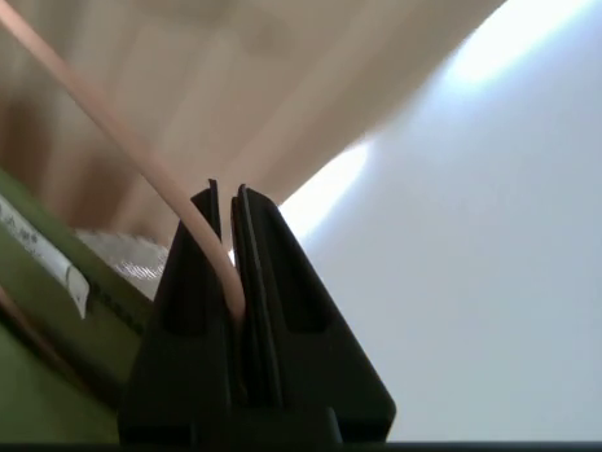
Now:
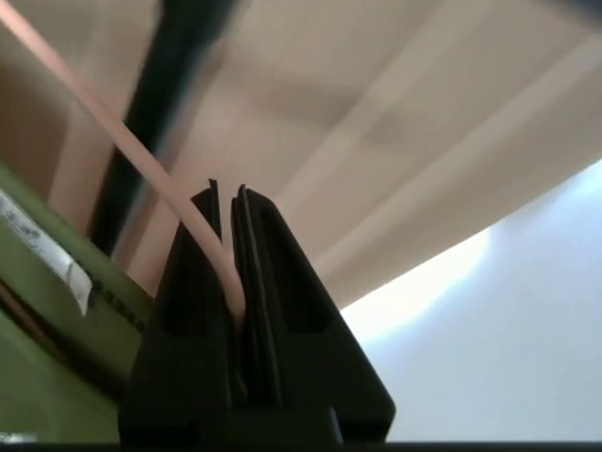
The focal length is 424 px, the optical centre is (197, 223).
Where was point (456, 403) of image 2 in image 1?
[354, 302]
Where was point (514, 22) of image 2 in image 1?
out of view
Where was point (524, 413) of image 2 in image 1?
[406, 300]
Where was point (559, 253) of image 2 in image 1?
[430, 154]
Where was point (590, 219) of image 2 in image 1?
[452, 122]
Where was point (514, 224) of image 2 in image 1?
[396, 134]
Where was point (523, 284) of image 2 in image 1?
[404, 186]
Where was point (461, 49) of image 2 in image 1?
out of view
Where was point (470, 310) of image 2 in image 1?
[364, 216]
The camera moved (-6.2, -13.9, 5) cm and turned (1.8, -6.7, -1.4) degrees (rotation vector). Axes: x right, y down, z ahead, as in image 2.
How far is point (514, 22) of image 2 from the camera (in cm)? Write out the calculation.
Same point in image 1: out of view, so can't triangulate
Estimated depth ≈ 42.1 cm
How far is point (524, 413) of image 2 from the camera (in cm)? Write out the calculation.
Same point in image 1: (406, 300)
Lens distortion: small
With the camera's turn undone = (406, 300) rotated by (-1.8, 6.7, 1.4) degrees = (471, 326)
Shift in y = 326 - 413 = -87 px
Pixels from centre = 326 - 223 = 103 px
Depth = (focal length * move down - pixels from centre * move ahead) / shift = (424 * (-13.9) - 103 * 5) / (-87) = (-5893.6 - 515) / (-87) = -6408.6 / (-87) = 73.7 cm
